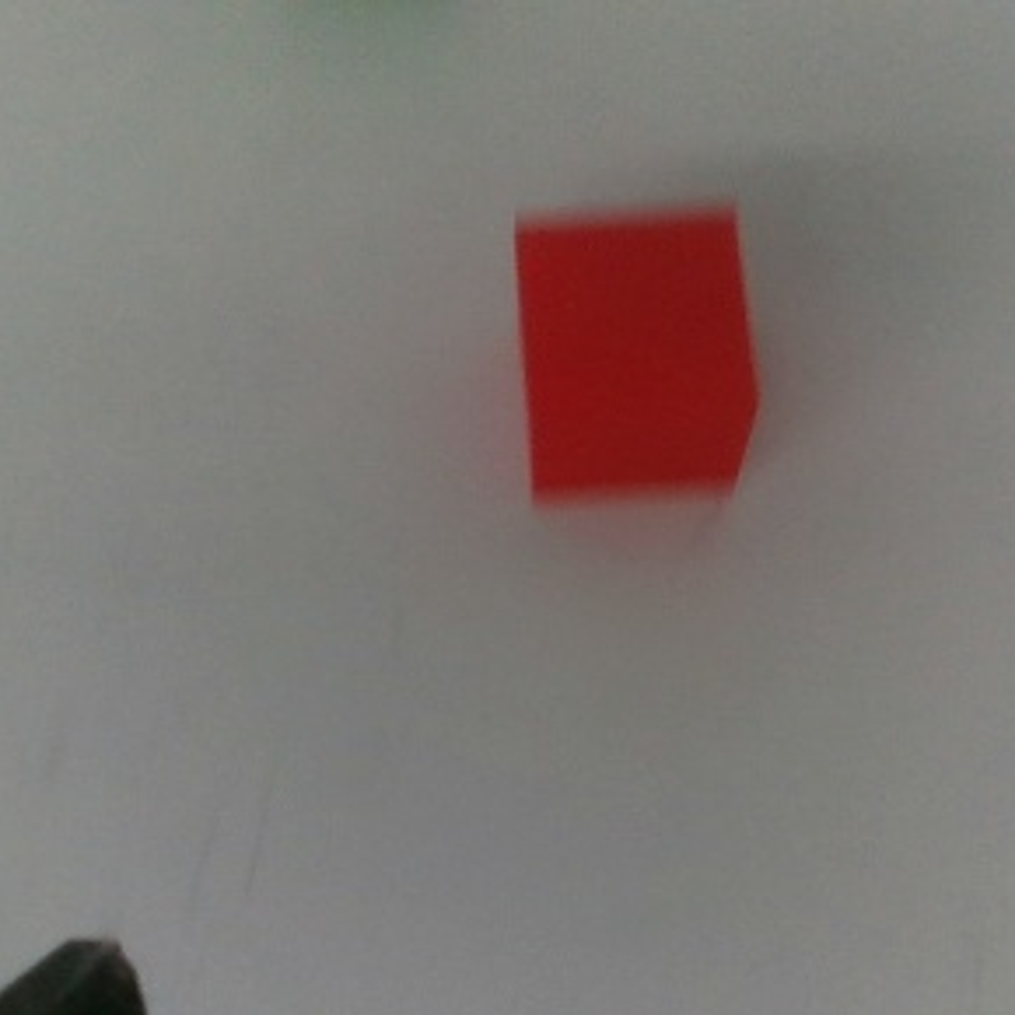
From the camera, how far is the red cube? The depth is 337 millimeters.
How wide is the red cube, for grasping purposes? About 49 millimeters.
